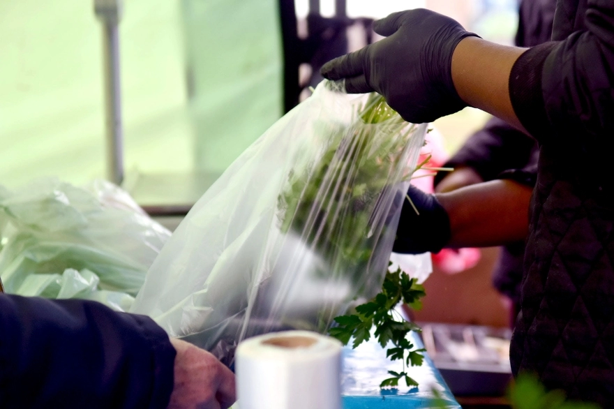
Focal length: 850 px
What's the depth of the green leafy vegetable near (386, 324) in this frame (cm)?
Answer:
100.2cm
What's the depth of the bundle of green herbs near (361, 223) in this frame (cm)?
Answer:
101.9cm
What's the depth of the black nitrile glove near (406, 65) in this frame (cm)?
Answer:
97.0cm
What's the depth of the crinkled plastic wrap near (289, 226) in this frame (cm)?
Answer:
97.5cm
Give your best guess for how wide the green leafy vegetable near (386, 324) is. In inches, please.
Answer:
4.2in
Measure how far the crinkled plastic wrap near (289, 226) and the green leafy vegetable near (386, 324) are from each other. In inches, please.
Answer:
6.5in
